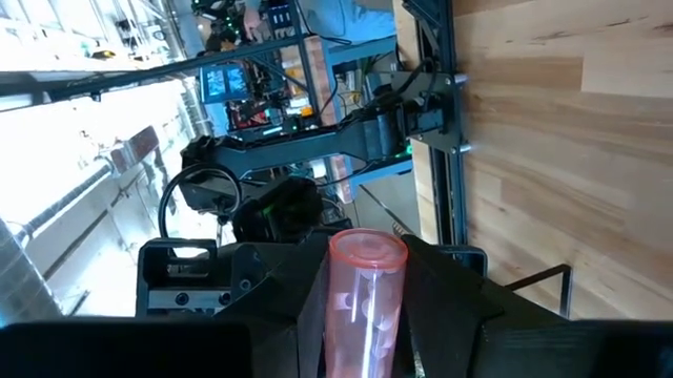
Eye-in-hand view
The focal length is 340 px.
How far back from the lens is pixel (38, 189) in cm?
271.7 cm.
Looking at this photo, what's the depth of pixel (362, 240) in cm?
9.9 cm.
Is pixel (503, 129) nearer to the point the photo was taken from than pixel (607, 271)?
No.
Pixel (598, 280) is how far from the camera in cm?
37.0 cm.
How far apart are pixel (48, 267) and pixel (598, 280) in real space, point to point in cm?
360.4 cm.
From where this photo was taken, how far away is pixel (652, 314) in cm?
32.3 cm.
